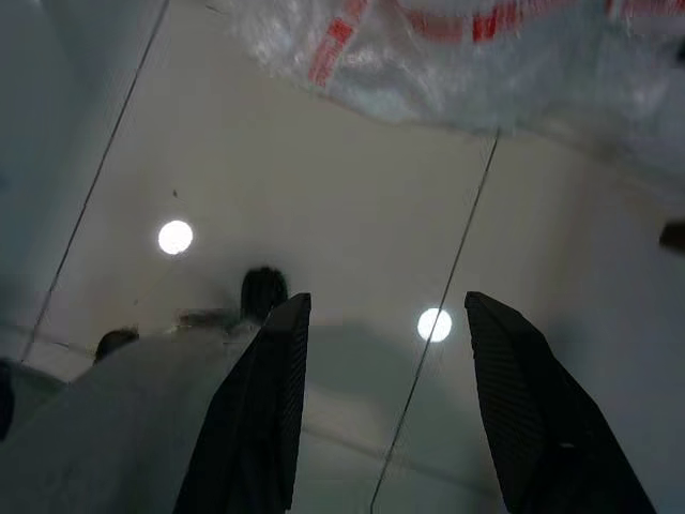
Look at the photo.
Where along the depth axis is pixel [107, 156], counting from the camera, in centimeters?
roughly 65.3 cm

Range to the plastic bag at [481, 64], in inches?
roughly 21.9 in

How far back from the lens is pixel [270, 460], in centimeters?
roughly 7.0 cm

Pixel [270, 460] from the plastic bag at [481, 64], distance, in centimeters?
roughly 59.1 cm

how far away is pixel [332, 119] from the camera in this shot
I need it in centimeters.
roughly 64.6 cm

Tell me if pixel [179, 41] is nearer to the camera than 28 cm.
no

